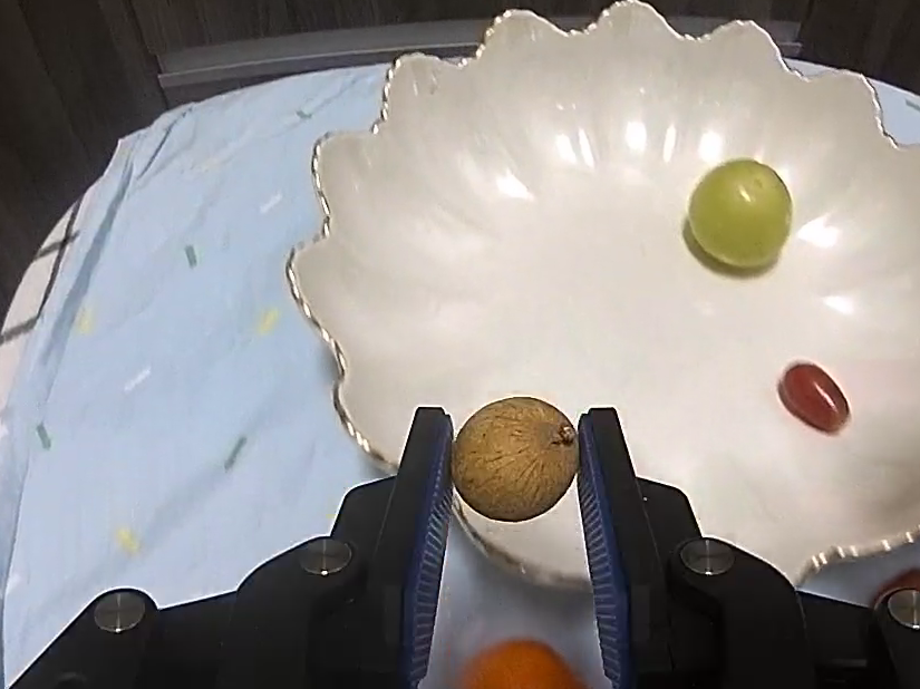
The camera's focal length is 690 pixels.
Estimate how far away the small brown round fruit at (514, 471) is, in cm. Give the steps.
Real size ≈ 2.1 cm
Edges: (514, 397), (514, 522)
Size in the image = 522 - 397 = 125 px
Distance = focal length · real size / size in the image = 690 · 2.1 / 125 = 11.6 cm
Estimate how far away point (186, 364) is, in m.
0.28
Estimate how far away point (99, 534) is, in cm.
22.1
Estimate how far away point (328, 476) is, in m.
0.25
